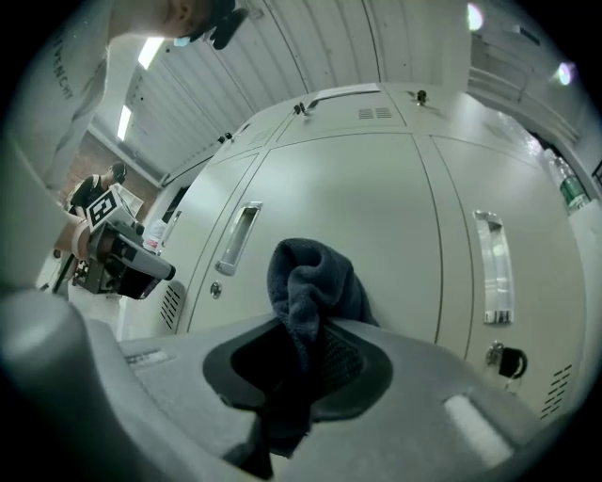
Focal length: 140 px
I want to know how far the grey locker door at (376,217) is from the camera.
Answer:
12.7 cm
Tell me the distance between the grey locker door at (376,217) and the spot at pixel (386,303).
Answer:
7.8 cm
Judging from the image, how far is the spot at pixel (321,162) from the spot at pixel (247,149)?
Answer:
25.1 cm
